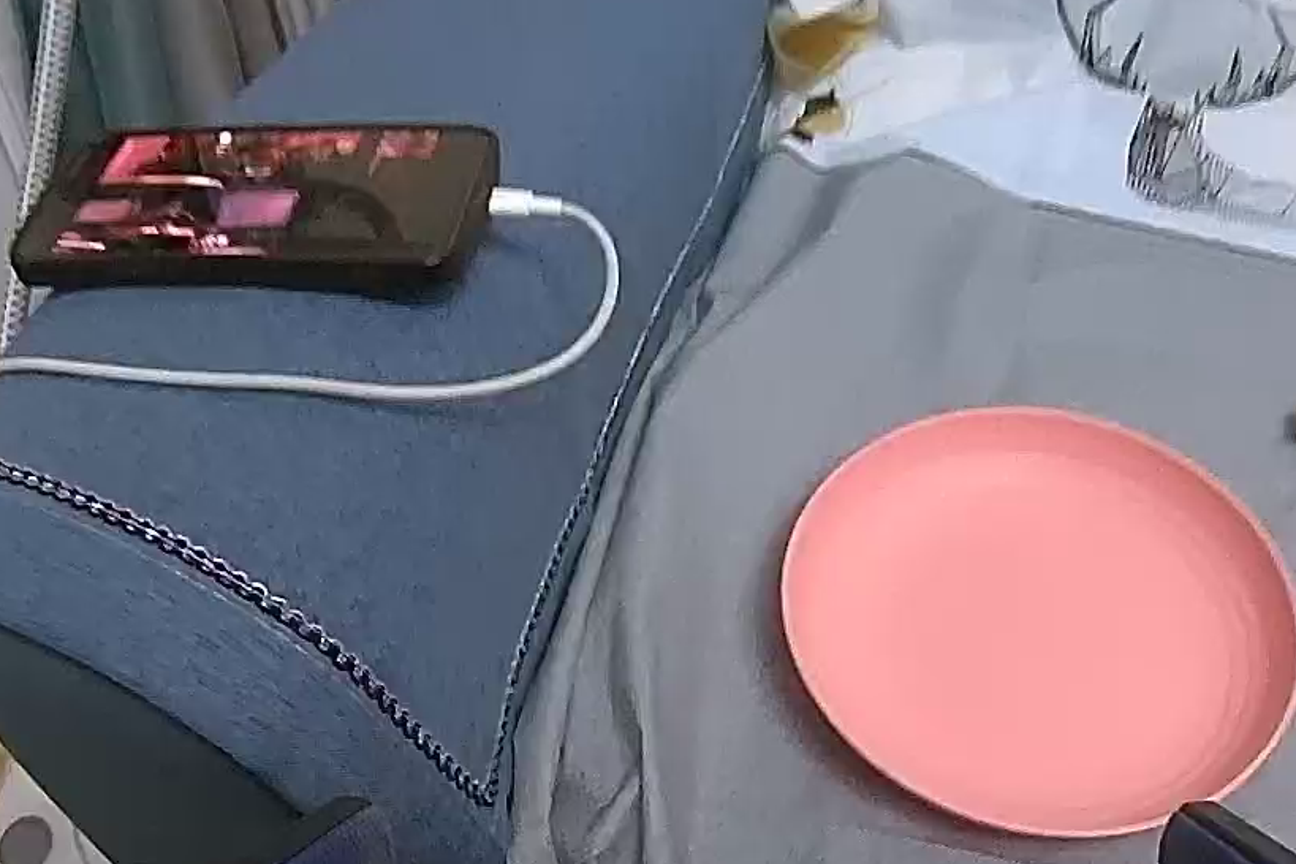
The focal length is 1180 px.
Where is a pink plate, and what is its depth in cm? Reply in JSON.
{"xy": [1030, 606], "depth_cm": 44.8}
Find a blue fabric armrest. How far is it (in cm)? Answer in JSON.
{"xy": [326, 586], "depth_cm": 29.1}
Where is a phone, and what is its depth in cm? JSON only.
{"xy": [301, 208], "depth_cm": 33.9}
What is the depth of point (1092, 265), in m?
0.599
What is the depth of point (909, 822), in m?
0.386
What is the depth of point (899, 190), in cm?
62.3
